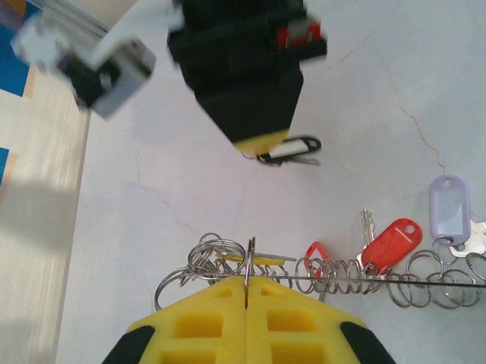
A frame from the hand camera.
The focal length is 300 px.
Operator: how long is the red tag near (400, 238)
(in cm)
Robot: 4.1
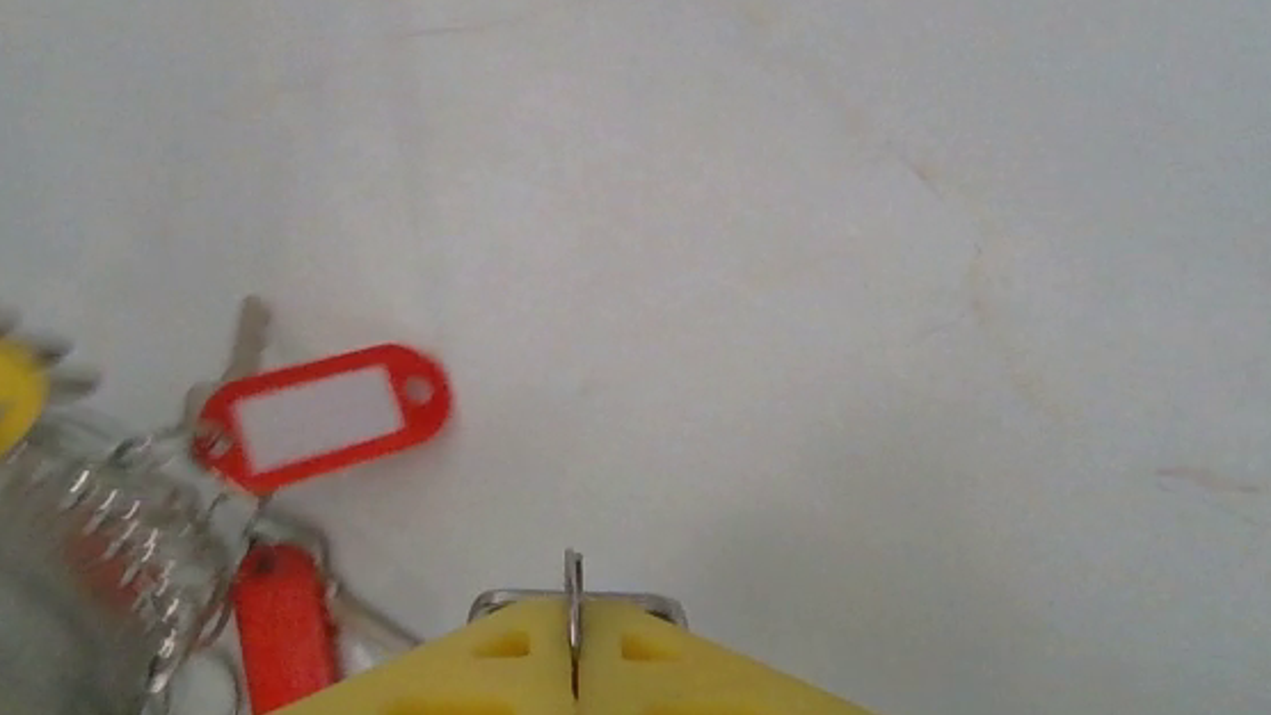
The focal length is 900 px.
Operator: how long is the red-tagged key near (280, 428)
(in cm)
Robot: 4.9
